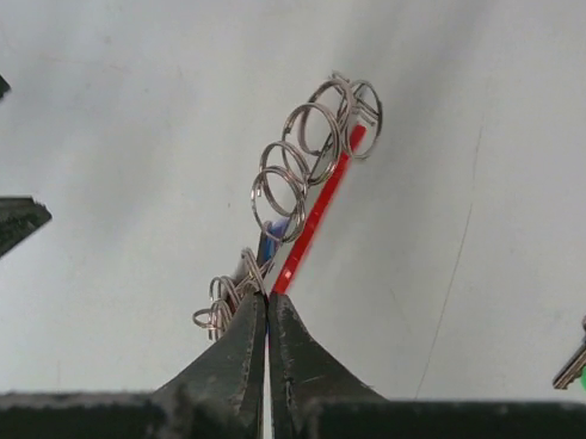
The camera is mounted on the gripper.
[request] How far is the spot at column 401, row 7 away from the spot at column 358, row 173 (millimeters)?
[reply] 109 mm
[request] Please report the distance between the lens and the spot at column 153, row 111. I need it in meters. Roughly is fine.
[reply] 0.39 m
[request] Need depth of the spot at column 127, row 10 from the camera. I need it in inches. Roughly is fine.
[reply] 16 in
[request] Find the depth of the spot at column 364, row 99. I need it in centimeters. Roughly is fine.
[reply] 33 cm
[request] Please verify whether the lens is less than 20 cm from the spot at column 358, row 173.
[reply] Nope
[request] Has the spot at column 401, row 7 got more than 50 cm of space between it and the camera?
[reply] Nope
